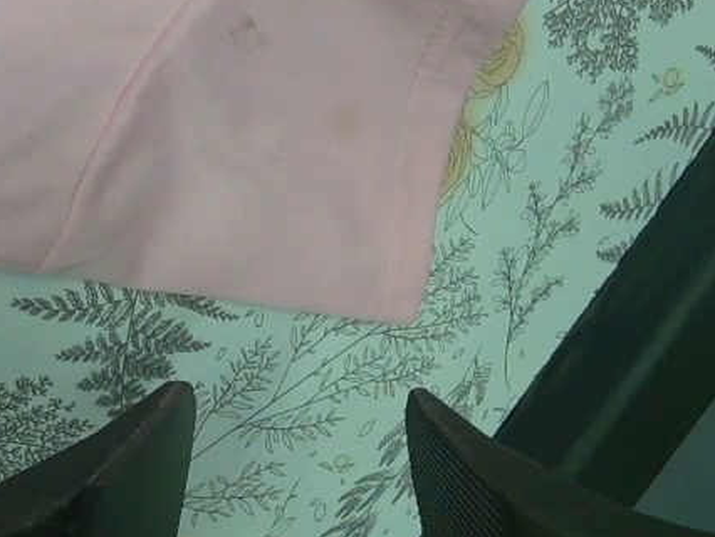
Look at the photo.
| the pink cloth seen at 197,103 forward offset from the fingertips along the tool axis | 86 mm |
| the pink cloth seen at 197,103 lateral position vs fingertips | Left 29 mm |
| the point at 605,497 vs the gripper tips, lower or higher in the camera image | Lower |
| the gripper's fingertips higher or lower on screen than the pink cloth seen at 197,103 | Lower |
